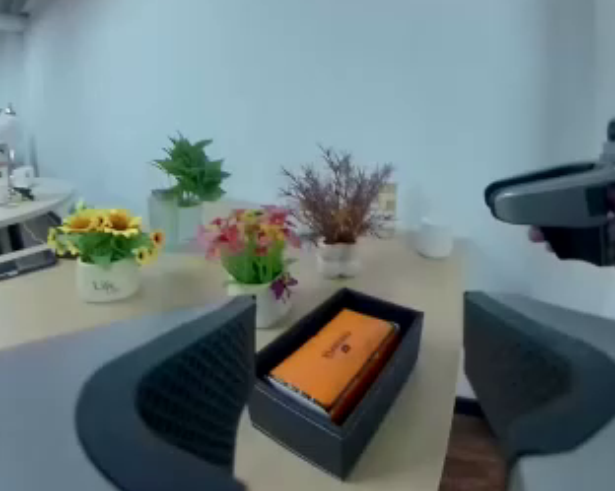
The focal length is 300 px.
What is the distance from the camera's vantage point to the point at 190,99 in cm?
125.4

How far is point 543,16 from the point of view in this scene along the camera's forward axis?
48.7 cm

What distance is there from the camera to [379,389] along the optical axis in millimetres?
296

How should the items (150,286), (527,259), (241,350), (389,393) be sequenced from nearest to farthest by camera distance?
(241,350)
(389,393)
(150,286)
(527,259)

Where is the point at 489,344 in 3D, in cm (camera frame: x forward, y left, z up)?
(7.3, -4.7, -2.9)

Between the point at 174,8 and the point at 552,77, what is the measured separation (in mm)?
1670

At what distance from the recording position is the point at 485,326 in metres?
0.075

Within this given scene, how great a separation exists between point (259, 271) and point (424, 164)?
0.604 m

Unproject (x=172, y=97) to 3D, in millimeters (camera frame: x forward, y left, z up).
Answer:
(1316, 694, 683)

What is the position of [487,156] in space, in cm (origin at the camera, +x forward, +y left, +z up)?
(72.3, -51.4, 23.4)

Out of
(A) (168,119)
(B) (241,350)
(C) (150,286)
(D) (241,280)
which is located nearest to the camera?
(B) (241,350)

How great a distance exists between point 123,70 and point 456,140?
1.903 meters

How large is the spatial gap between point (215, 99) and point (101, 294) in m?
0.938

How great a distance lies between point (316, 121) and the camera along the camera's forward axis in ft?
3.148

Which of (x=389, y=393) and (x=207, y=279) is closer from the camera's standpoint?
(x=389, y=393)

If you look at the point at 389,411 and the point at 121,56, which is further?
the point at 121,56

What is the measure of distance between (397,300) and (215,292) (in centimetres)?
36.1

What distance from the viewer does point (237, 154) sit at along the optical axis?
1.193 meters

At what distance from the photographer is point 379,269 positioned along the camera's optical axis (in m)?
0.701

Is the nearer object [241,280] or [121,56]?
[241,280]

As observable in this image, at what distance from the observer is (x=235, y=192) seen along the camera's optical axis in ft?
4.131

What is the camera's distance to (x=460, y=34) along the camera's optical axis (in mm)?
625

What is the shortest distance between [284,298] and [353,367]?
220 millimetres
